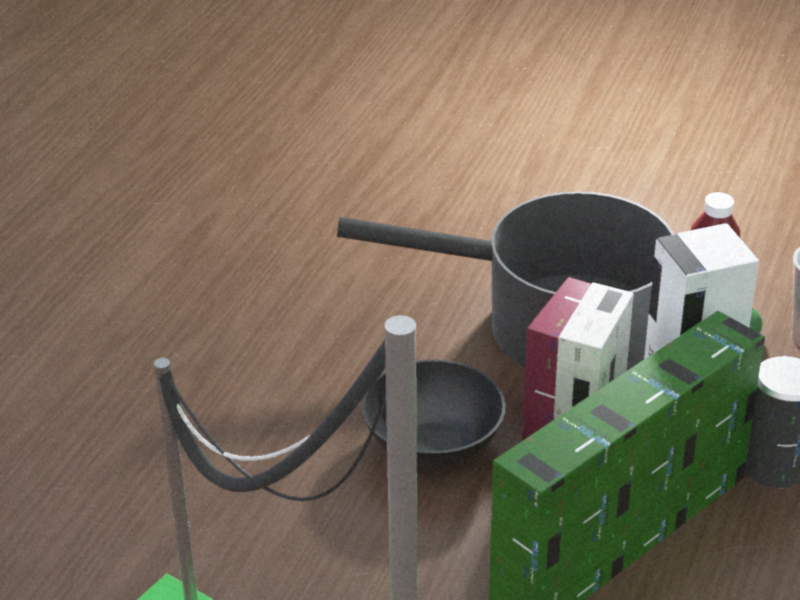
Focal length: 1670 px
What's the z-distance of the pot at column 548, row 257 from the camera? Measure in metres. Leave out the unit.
1.93
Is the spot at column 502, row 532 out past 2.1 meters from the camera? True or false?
False.
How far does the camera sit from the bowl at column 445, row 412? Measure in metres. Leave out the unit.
1.75
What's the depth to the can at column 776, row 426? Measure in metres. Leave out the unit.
1.61
